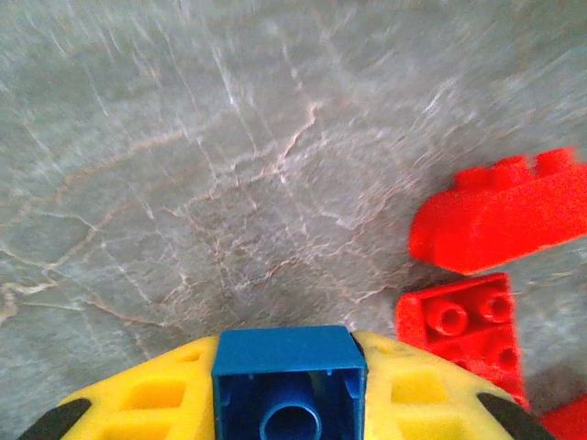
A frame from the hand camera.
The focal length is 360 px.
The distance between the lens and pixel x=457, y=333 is 103 mm.
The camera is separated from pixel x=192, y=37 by 109 mm.
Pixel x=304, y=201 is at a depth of 117 mm.
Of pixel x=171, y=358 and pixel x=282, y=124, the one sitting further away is pixel x=282, y=124.
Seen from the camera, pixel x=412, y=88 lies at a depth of 121 mm.
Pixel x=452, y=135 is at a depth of 124 mm.
